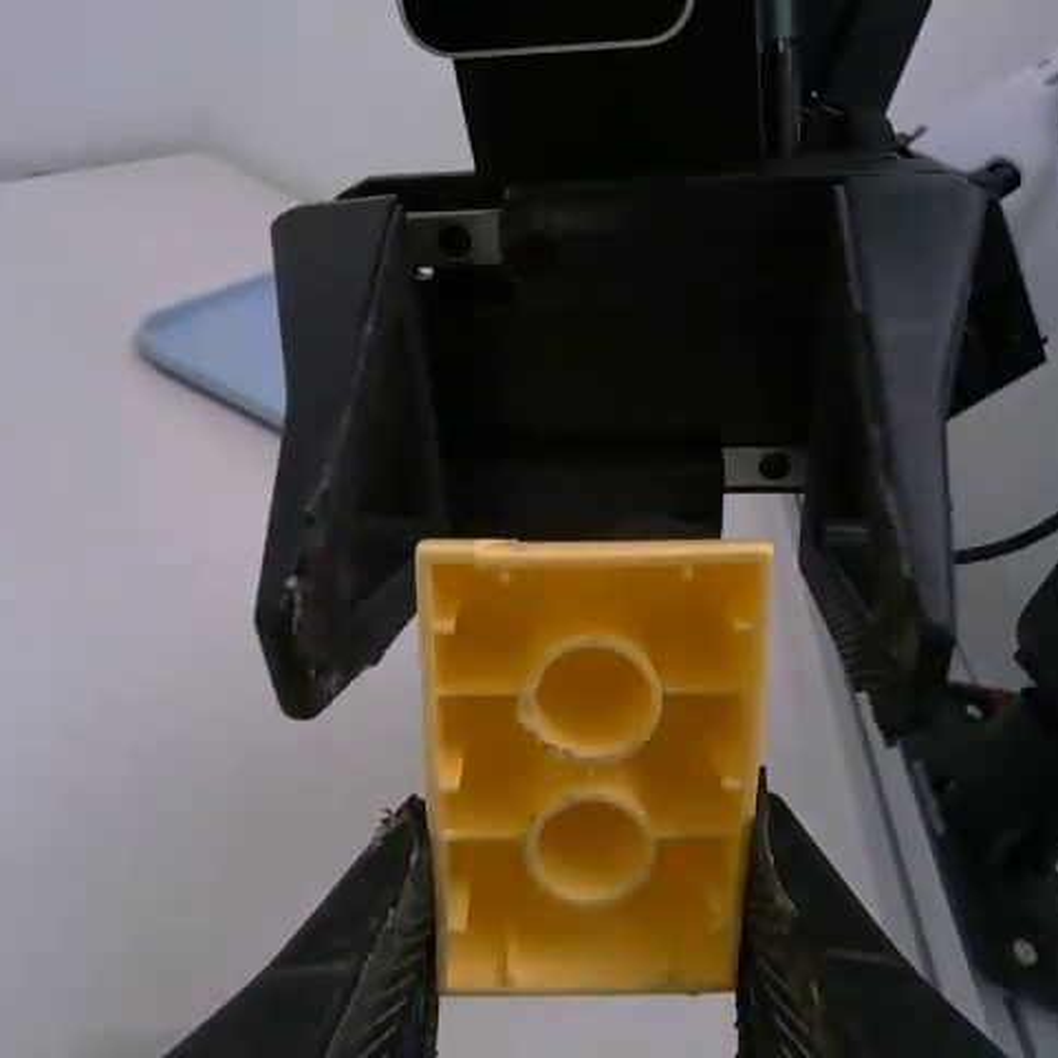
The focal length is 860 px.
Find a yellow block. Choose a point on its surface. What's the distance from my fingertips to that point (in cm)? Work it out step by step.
Where the fingertips would meet: at (567, 849), depth ≈ 9.5 cm
Yellow block: at (596, 671), depth ≈ 7.8 cm
Ahead = object depth − fingertip depth = 7.8 − 9.5 = -1.7 cm
Right of the fingertips ≈ 0.2 cm
Down from the fingertips ≈ -2.2 cm
Total distance = √(ahead² + right² + down²) = √((-1.7)² + 0.2² + (-2.2)²) = 2.8 cm
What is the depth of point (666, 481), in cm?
16.2
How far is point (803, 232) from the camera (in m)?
0.14
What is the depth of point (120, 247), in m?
0.61
